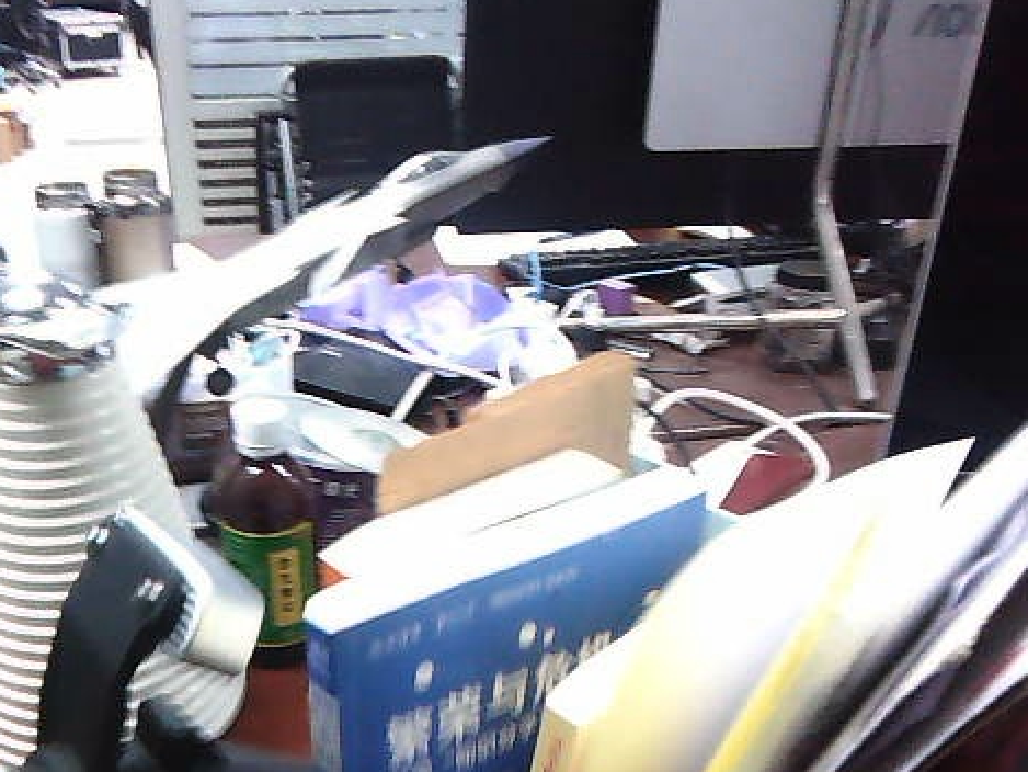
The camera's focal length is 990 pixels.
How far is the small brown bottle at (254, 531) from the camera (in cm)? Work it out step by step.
True span ≈ 5.7 cm
Endpoints: (221, 533), (313, 530)
Span in the image = √((313 - 221)² + (533 - 530)²) = 92 px
Depth = focal length · true span / span in the image = 990 · 5.7 / 92 = 61.3 cm
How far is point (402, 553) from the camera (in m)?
0.362
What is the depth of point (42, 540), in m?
0.517
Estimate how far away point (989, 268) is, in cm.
52.5
